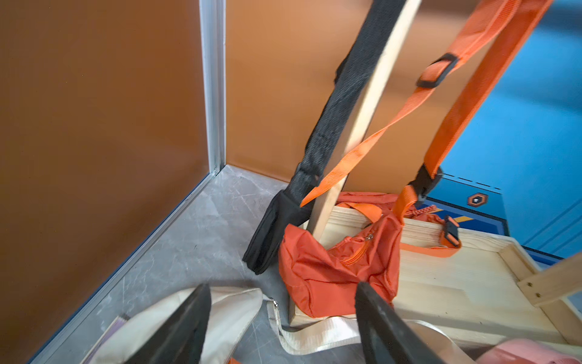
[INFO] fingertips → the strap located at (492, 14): 10 inches
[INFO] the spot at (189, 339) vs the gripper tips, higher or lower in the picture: lower
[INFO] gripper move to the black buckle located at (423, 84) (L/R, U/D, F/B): right 5 inches, up 3 inches and forward 6 inches
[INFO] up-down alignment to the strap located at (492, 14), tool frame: up 5 inches
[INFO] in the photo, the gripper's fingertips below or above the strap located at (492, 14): below
